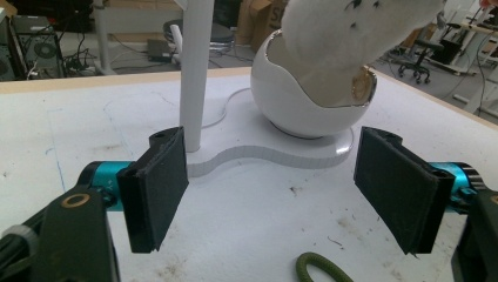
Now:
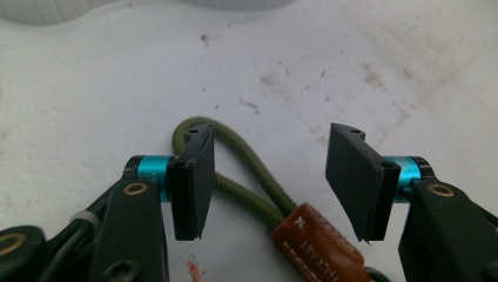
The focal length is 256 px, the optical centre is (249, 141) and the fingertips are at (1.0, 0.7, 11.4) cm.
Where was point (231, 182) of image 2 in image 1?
out of view
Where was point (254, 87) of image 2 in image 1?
[335, 228]
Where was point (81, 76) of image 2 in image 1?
[221, 216]
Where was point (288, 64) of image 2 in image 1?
[352, 210]
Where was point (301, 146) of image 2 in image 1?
[380, 278]
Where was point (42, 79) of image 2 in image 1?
[198, 217]
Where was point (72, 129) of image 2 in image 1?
[225, 258]
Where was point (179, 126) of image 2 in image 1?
[298, 258]
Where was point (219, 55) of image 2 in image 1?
[305, 203]
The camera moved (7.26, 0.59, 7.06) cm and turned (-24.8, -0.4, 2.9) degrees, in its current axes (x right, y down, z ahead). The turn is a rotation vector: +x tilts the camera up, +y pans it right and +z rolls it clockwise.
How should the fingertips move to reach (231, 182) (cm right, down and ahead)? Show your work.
Match in image 1: out of view, so can't triangulate
Estimated depth: about 11.8 cm
Right of the camera = (x - centre x) * depth / focal length = (231 - 249) * 11.8 / 256 = -0.8 cm
Down from the camera = (y - centre y) * depth / focal length = (182 - 141) * 11.8 / 256 = 1.9 cm
Offset = (right, down, depth) - fingertips = (-0.8, 1.9, 11.8) - (1.0, 0.7, 11.4) = (-1.8, 1.2, 0.4) cm
Between the fingers? maybe
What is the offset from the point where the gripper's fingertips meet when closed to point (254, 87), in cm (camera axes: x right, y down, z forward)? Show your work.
Match in image 1: (335, 228)
Lens distortion: small
Corrected for the turn = (335, 228) rotated by (24.8, 0.4, -2.9) degrees = (334, 110)
Shift in x = 334 - 254 = 80 px
Pixels from centre = 334 - 249 = 85 px
Depth = (focal length * move right - pixels from centre * move ahead) / shift = (256 * 7.26 - 85 * 7.06) / 80 = (1858.56 - 600.1) / 80 = 1258.46 / 80 = 15.7 cm
Right of the camera = (x - centre x) * depth / focal length = (254 - 249) * 15.7 / 256 = 0.3 cm
Down from the camera = (y - centre y) * depth / focal length = (87 - 141) * 15.7 / 256 = -3.3 cm
Offset = (right, down, depth) - fingertips = (0.3, -3.3, 15.7) - (1.0, 0.7, 11.4) = (-0.7, -4.0, 4.3) cm
Between the fingers? no
